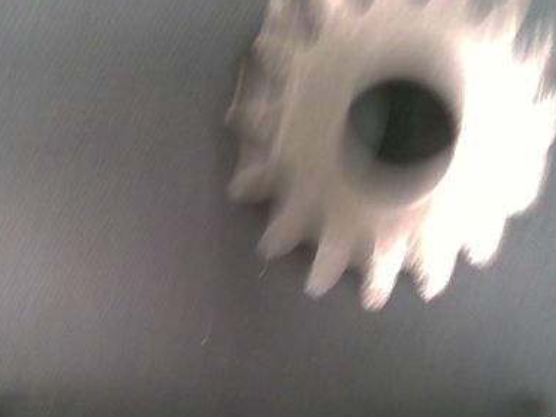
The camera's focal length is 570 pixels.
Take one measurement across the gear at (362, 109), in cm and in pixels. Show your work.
Actual size: about 5.3 cm
Endpoints: (241, 73), (546, 164)
Apparent size = sqrt((546 - 241)^2 + (164 - 73)^2) = 318 px
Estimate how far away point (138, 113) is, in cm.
8.8
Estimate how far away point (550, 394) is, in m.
0.11
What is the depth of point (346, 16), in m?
0.08
